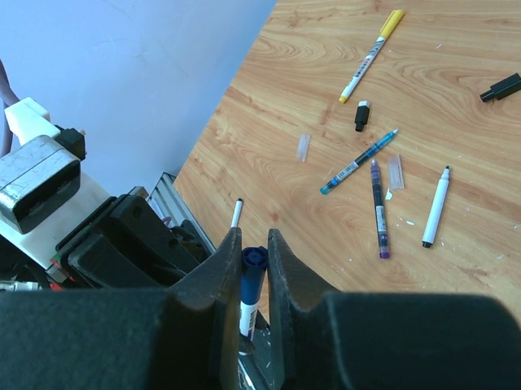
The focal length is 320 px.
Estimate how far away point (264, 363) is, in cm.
40.6
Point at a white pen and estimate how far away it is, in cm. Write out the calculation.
Pixel: (427, 240)
Opposite edges: (426, 247), (447, 166)
Apparent size = √((447 − 426)² + (247 − 166)²) = 84 px
Real size ≈ 8.6 cm
Depth = focal length × real size ÷ apparent size = 320 × 8.6 ÷ 84 = 32.8 cm
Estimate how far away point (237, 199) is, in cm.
56.0
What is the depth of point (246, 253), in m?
0.145
